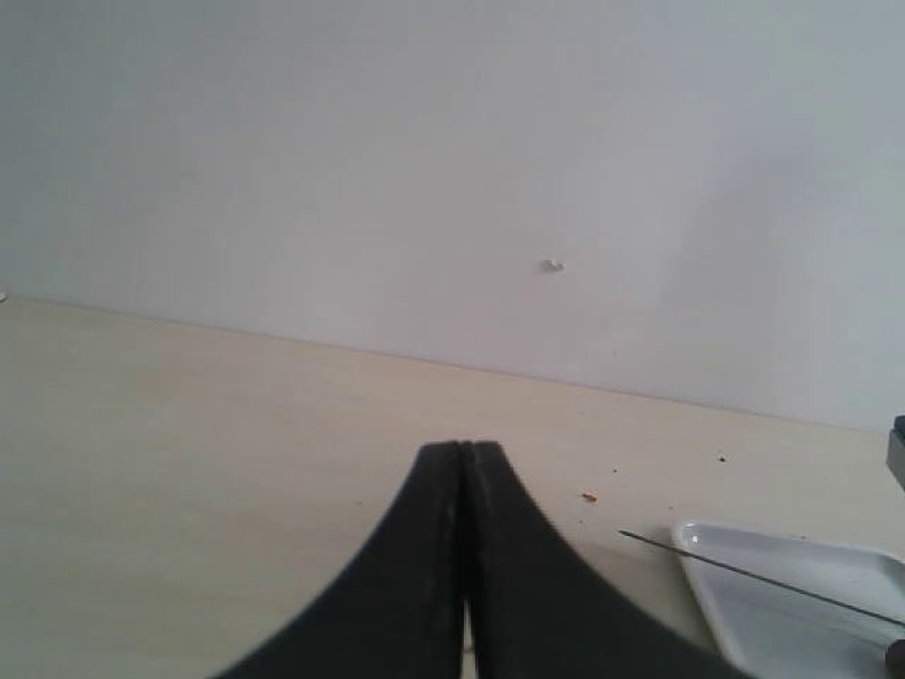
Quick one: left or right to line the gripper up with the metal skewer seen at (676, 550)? right
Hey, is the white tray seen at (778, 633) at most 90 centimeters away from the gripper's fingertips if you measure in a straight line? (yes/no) yes
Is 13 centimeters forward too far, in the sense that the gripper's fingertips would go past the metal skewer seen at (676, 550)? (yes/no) no
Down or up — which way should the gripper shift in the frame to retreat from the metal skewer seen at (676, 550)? up
